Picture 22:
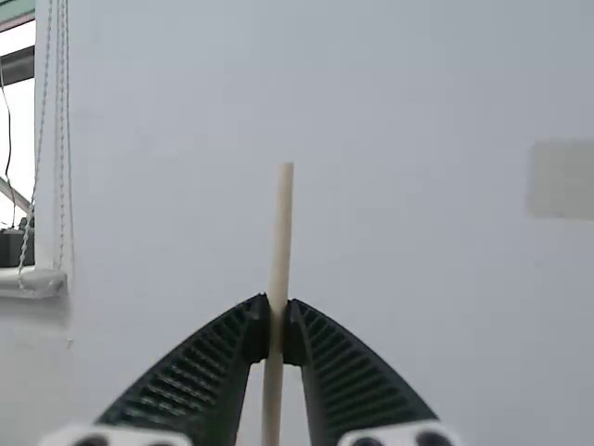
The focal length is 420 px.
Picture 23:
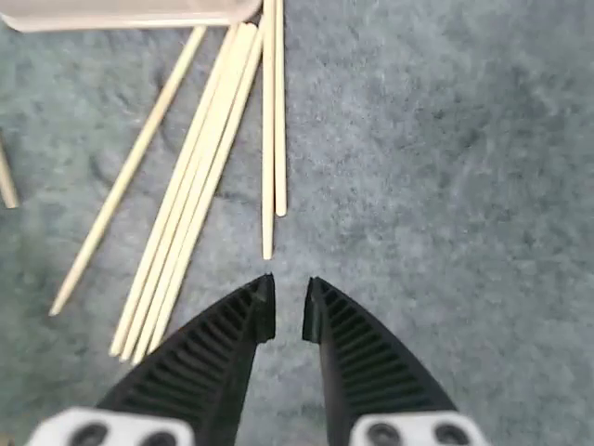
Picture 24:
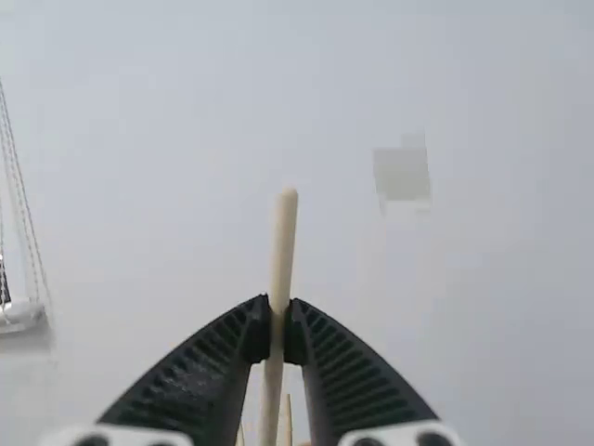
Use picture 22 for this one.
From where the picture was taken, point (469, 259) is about 33.4 cm away.
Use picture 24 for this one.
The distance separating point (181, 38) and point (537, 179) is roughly 43.5 cm.
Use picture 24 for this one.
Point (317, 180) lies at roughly 49.3 cm from the camera.
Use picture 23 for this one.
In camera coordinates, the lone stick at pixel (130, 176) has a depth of 23.2 cm.
